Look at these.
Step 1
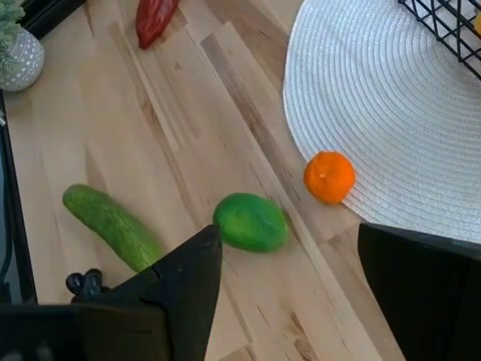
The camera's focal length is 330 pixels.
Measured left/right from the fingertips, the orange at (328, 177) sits 4.3 centimetres right.
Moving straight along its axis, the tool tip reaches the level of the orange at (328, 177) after 15.0 centimetres.
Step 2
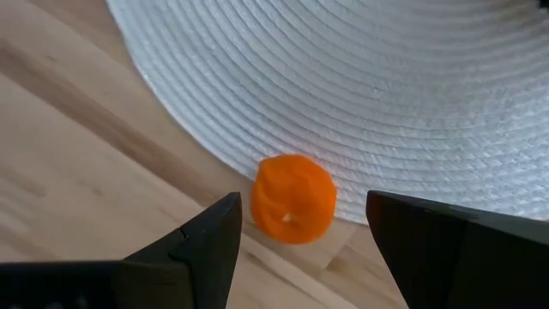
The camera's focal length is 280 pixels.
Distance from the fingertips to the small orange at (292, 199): 1.6 centimetres.
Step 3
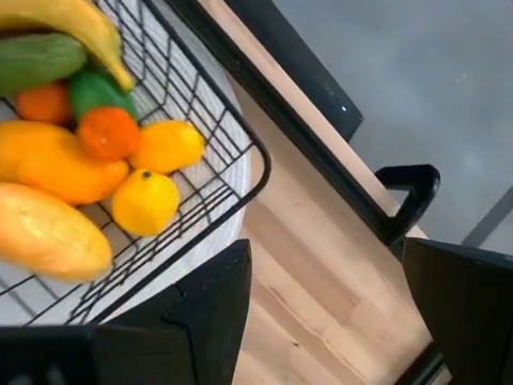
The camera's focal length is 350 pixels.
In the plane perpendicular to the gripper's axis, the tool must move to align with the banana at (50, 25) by 20.1 centimetres left and 8.4 centimetres up.
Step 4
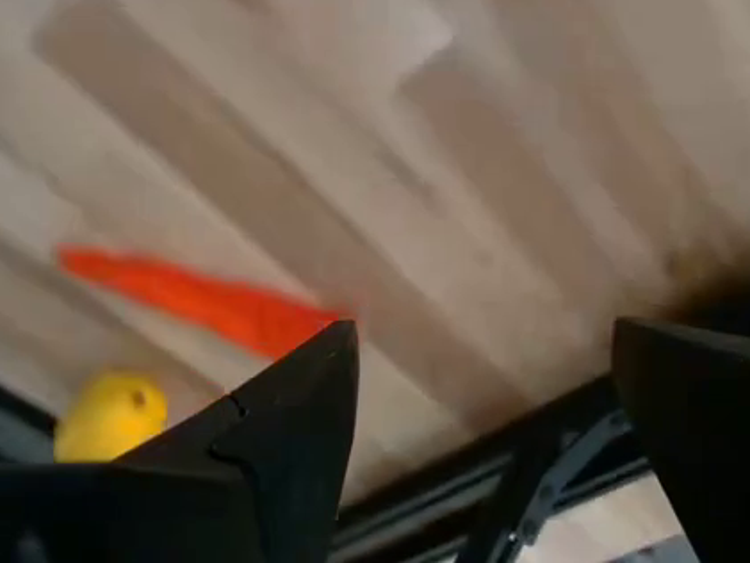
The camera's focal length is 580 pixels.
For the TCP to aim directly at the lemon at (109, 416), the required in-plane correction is 17.5 centimetres left and 12.7 centimetres down.
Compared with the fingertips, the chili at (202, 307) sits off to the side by 13.1 centimetres left.
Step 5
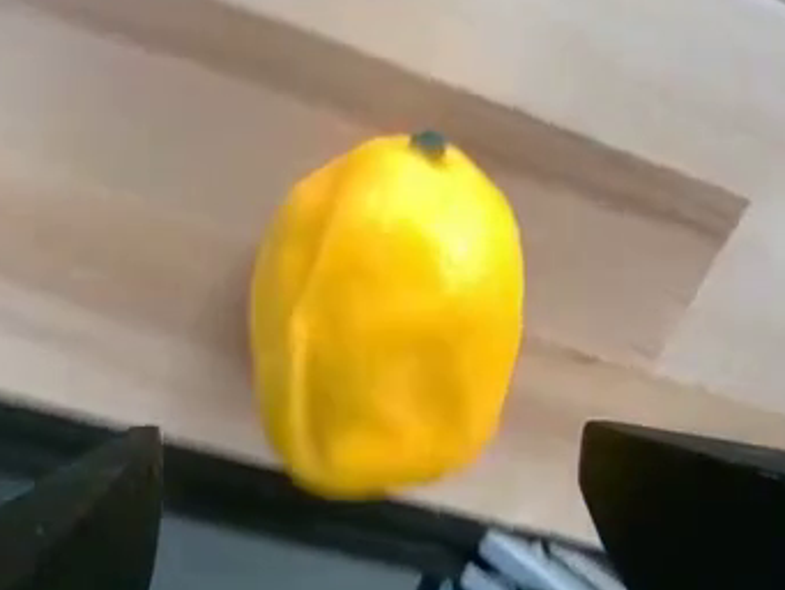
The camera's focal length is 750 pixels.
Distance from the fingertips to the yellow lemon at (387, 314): 2.1 centimetres.
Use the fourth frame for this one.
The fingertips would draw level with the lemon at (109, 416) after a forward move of 14.4 centimetres.
